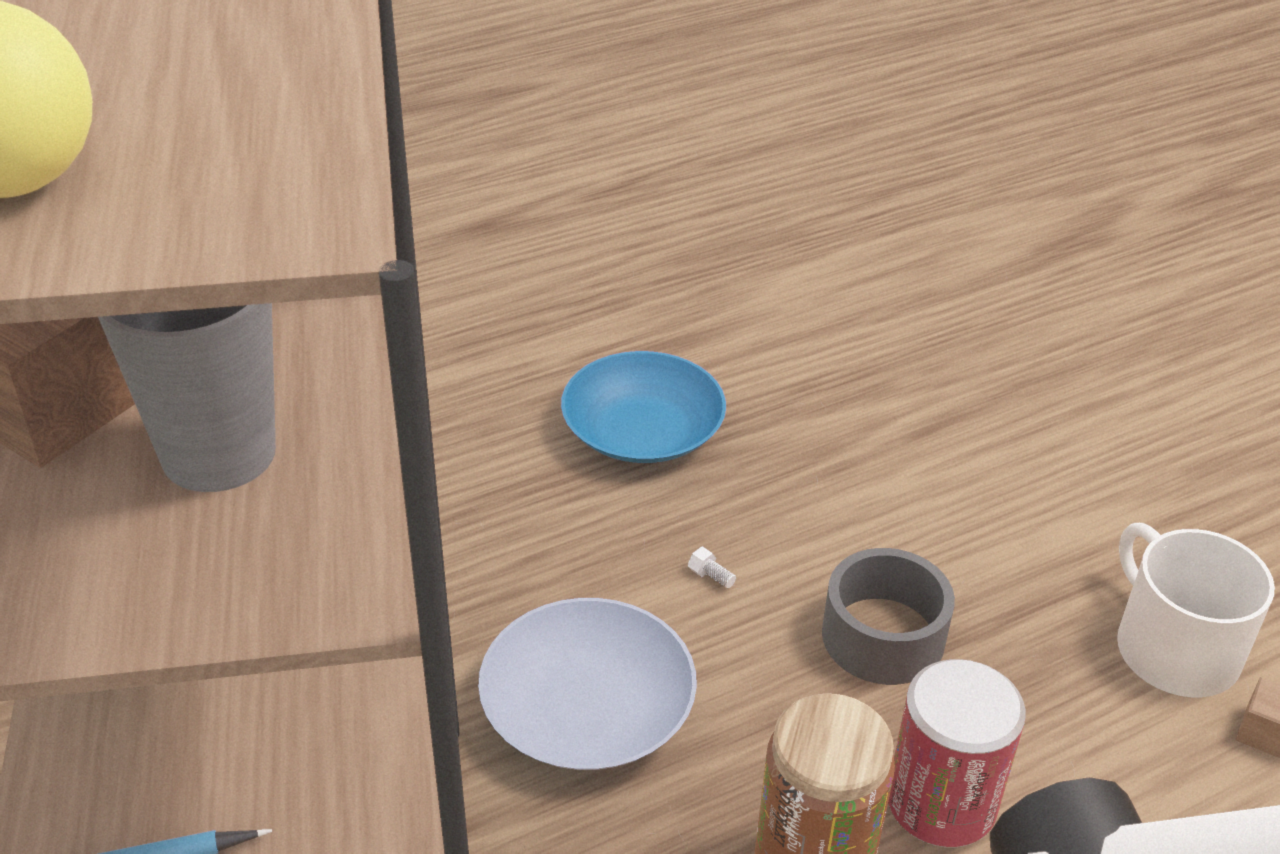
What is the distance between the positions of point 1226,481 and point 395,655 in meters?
0.876

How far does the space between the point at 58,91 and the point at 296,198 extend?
0.085 metres

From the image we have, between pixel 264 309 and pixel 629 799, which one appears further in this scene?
pixel 629 799

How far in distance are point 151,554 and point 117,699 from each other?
0.697 ft

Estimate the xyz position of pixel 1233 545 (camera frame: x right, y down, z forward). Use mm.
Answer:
(431, 86, 1129)

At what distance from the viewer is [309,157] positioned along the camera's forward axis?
1.883 ft

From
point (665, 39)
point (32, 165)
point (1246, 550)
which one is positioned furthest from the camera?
point (665, 39)

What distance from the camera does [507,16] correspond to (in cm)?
189.1

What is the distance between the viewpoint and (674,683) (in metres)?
1.103

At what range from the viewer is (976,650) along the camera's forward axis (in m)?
1.152

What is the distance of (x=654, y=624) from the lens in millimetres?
1129

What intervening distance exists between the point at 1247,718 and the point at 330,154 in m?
0.792

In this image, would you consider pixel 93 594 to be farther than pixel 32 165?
Yes

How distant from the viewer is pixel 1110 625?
1.173 metres

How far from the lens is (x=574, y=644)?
3.734ft

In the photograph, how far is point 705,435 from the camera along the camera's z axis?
1.298m

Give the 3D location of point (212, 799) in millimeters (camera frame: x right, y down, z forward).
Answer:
(-222, 194, 808)
